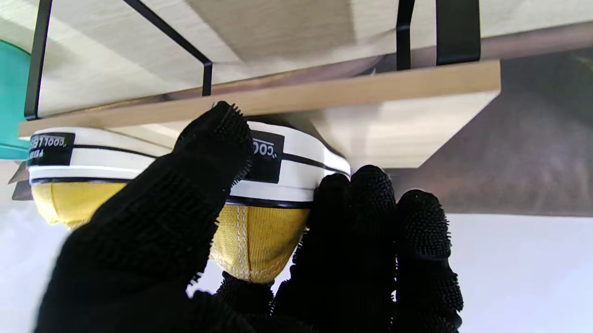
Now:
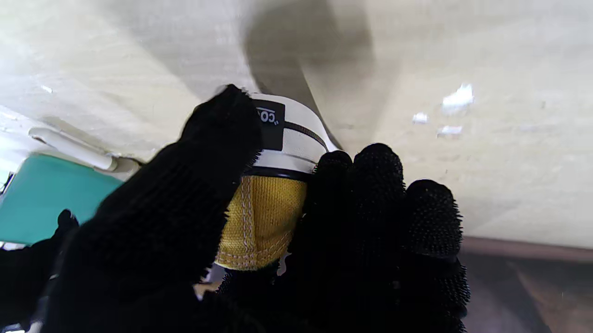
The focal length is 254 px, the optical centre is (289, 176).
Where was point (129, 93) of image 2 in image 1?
out of view
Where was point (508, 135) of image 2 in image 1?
out of view
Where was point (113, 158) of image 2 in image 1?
out of view
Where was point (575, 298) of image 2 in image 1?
out of view
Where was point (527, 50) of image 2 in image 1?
out of view
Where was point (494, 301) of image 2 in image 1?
[566, 121]
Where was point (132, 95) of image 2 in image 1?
out of view
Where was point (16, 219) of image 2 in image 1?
out of view
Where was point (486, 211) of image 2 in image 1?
out of view
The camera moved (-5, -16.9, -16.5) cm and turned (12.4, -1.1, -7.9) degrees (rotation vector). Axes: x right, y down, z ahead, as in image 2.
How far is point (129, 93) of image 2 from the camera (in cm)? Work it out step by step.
Same point in image 1: out of view, so can't triangulate
Estimated depth: about 19.1 cm
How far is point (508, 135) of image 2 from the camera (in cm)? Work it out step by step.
Same point in image 1: out of view, so can't triangulate
Estimated depth: about 15.7 cm
